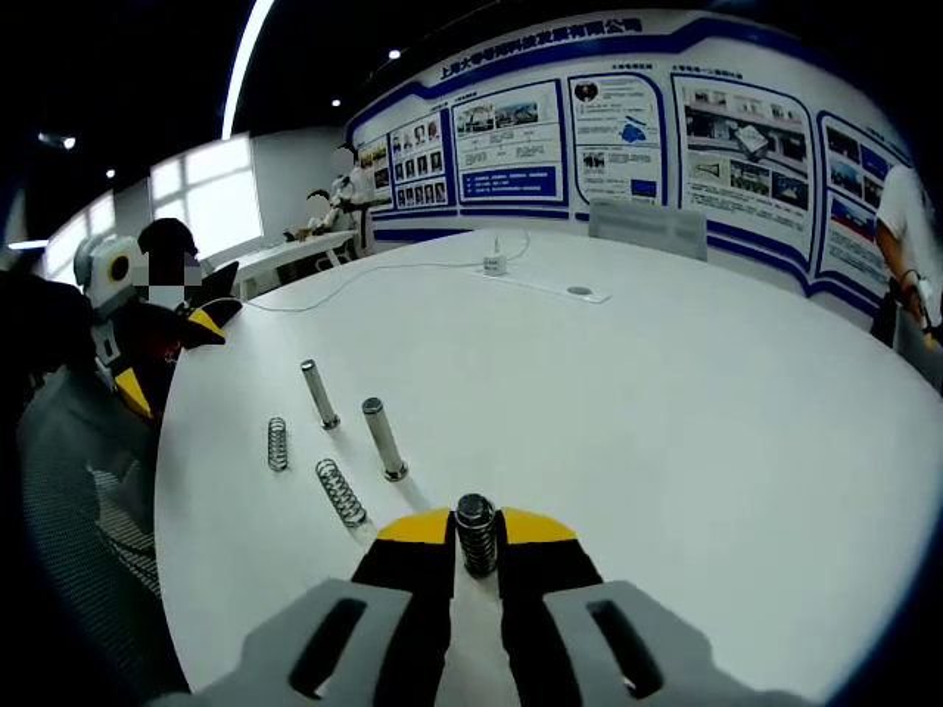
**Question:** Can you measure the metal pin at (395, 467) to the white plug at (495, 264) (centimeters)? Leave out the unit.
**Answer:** 43.2

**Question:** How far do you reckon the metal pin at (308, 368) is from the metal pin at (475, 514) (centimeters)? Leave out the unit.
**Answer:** 16.1

